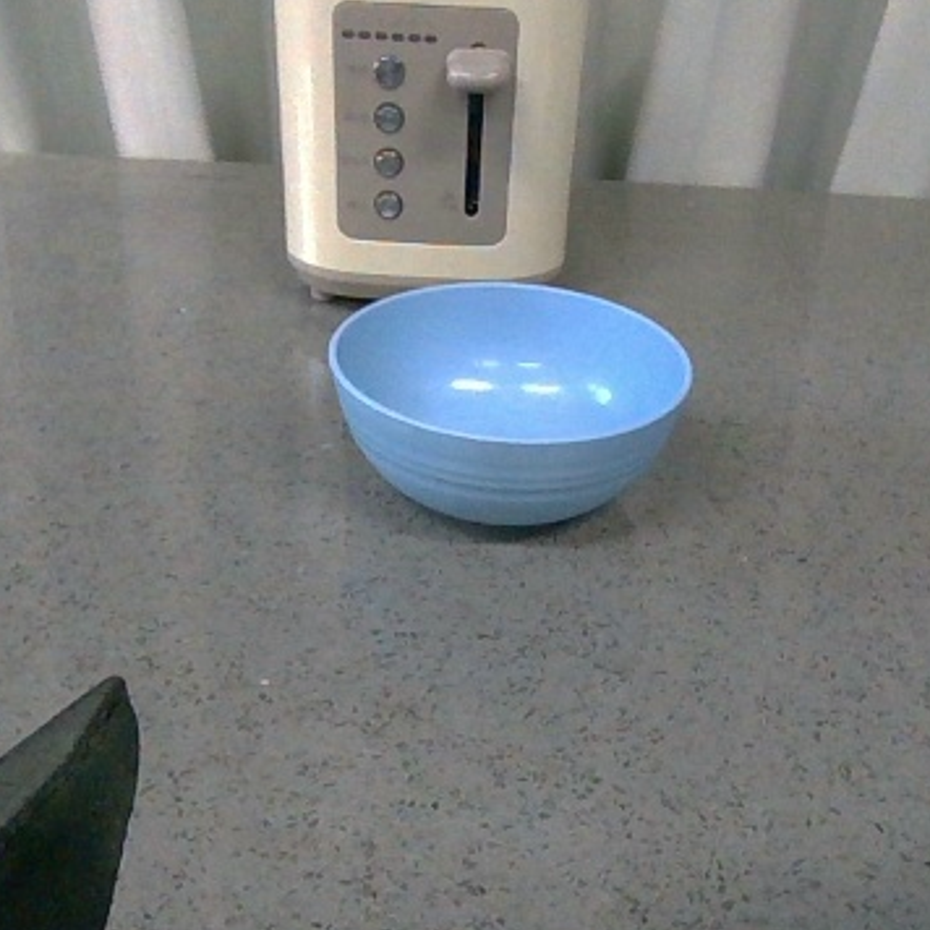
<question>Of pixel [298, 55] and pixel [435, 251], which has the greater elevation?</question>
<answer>pixel [298, 55]</answer>
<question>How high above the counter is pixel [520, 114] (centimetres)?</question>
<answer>11.3 centimeters</answer>
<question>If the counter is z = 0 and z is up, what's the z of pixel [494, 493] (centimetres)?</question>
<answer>3.1 centimeters</answer>
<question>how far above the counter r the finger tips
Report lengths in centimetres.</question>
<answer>14.6 centimeters</answer>
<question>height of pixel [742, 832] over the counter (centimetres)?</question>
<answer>0.0 centimeters</answer>
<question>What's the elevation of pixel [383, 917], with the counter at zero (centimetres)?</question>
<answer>0.0 centimeters</answer>
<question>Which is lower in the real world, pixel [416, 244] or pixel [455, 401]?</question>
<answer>pixel [455, 401]</answer>
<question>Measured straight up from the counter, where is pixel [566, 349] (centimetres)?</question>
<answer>3.6 centimeters</answer>
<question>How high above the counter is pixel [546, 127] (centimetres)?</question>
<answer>10.6 centimeters</answer>
